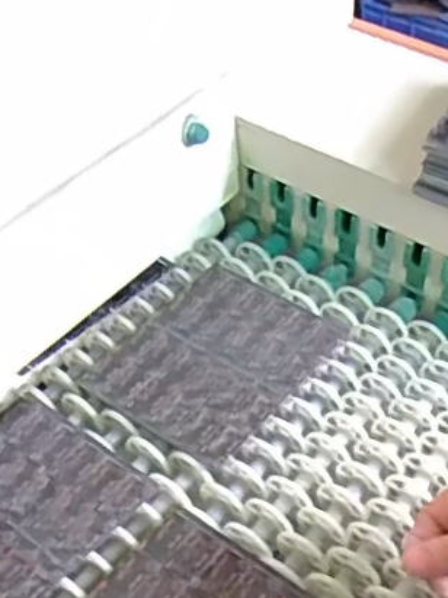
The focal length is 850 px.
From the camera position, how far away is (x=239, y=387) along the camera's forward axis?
2.170ft

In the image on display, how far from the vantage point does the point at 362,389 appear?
671mm

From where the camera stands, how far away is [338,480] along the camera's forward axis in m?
0.613

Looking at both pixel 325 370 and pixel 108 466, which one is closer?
pixel 108 466

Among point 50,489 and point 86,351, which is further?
point 86,351

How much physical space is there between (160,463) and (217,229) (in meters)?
0.300

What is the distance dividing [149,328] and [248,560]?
233 millimetres

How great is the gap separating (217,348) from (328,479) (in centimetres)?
15.0

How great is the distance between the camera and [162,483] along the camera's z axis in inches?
23.86

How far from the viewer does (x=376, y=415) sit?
649 mm

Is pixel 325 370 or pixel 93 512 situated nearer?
pixel 93 512

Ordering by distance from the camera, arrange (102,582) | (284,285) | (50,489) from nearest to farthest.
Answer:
(102,582) → (50,489) → (284,285)

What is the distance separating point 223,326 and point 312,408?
0.109 meters

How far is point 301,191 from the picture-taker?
0.771 meters

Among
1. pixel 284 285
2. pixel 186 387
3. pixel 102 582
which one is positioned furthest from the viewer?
pixel 284 285

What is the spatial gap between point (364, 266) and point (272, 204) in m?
0.106

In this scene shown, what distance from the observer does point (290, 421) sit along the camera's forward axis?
648mm

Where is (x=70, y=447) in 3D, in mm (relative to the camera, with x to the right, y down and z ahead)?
(-112, 110, 631)

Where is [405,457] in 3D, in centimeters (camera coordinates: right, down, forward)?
(13.4, 11.7, 61.6)

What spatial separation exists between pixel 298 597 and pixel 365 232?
33.9 cm

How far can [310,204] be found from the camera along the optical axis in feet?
2.540

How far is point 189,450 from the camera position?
0.622 m

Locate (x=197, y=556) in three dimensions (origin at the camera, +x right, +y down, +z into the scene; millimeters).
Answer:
(-18, 171, 558)
